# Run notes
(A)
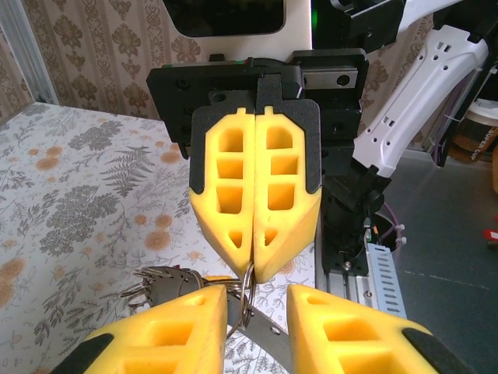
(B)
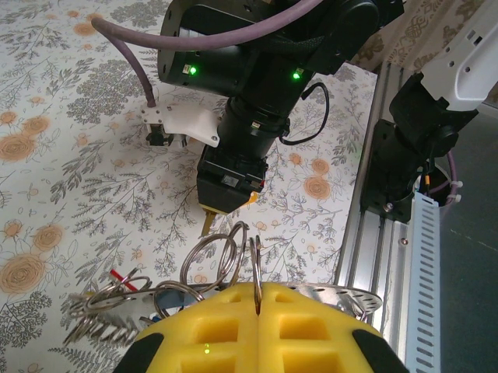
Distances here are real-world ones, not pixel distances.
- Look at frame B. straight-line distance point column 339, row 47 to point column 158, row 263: 275 mm.
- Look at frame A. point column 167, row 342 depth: 74 mm.
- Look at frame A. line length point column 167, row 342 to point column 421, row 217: 619 mm.
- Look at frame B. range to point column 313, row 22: 204 mm.
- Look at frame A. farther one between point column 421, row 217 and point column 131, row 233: Point column 421, row 217.
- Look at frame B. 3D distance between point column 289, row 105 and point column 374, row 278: 244 mm.
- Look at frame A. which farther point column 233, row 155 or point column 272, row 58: Point column 272, row 58.
